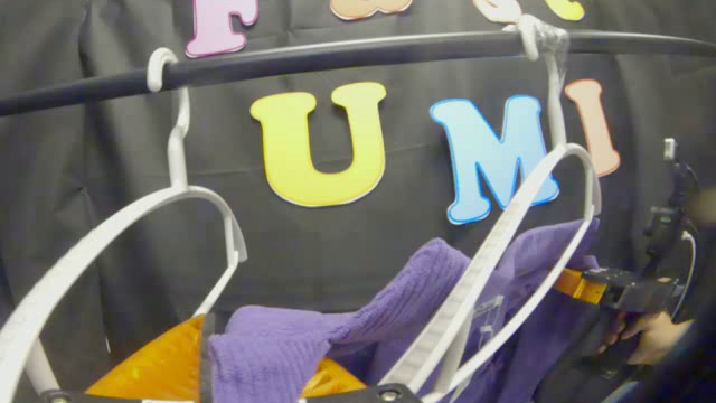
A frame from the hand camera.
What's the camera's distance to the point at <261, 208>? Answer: 791 millimetres
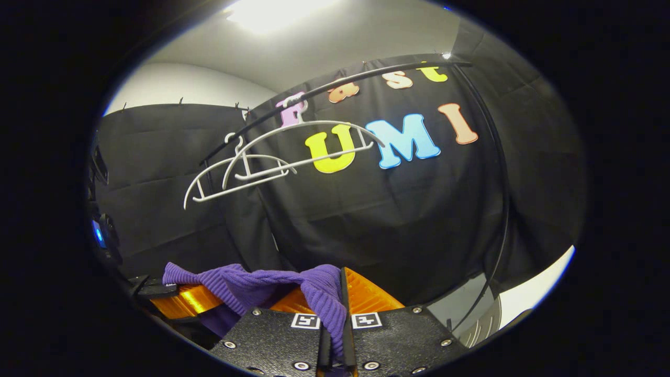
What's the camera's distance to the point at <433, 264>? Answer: 721 millimetres
